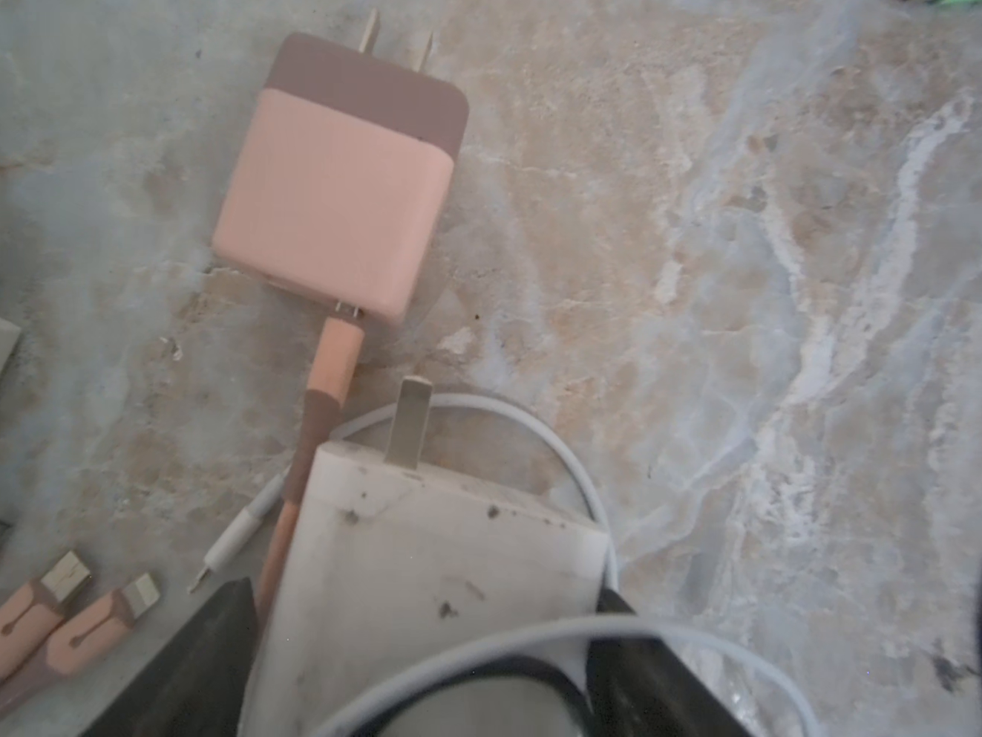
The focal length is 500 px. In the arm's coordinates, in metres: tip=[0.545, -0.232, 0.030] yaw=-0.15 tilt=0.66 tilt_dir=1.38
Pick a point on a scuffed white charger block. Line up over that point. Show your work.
Scuffed white charger block: pixel (444, 556)
Where the gripper would land: (412, 607)
Error right in the picture ≈ 0.005 m
Error up in the picture ≈ 0.012 m
Picture right, in the arm's axes = (cos(yaw), sin(yaw)) = (cos(-0.15), sin(-0.15)) = (0.989, -0.149)
Picture up, in the arm's axes = (-sin(yaw), cos(yaw)) = (0.149, 0.989)
Move = error right × picture right + error up × picture up = 0.005 × (0.989, -0.149) + 0.012 × (0.149, 0.989) = (0.007, 0.011) m
Goal = tip + move = (0.545, -0.232) + (0.007, 0.011) = (0.552, -0.221) m
Distance to move = √(0.007² + 0.011²) = 0.013 m
Already lined up (within 0.02 m)? 0.013 < 0.02, so yes
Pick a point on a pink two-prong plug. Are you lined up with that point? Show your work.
Pink two-prong plug: pixel (337, 186)
Where the gripper would land: (412, 607)
Error right in the picture ≈ -0.014 m
Error up in the picture ≈ 0.074 m
Picture right, in the arm's axes = (cos(yaw), sin(yaw)) = (cos(-0.15), sin(-0.15)) = (0.989, -0.149)
Picture up, in the arm's axes = (-sin(yaw), cos(yaw)) = (0.149, 0.989)
Move = error right × picture right + error up × picture up = -0.014 × (0.989, -0.149) + 0.074 × (0.149, 0.989) = (-0.003, 0.075) m
Goal = tip + move = (0.545, -0.232) + (-0.003, 0.075) = (0.542, -0.157) m
Distance to move = √((-0.003)² + 0.075²) = 0.075 m
Lined up (within 0.02 m)? 0.075 ≥ 0.02, so no
